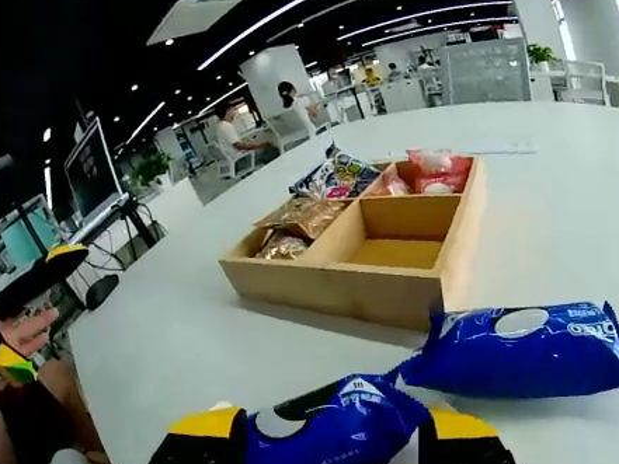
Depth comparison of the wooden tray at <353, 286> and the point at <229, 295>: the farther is the point at <229, 295>.
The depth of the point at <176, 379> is 21 centimeters.
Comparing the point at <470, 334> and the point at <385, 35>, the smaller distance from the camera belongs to the point at <470, 334>.
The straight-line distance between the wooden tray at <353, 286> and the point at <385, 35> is 625 centimeters.
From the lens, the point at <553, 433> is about 8 centimeters away.
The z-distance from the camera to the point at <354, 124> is 105 centimeters.
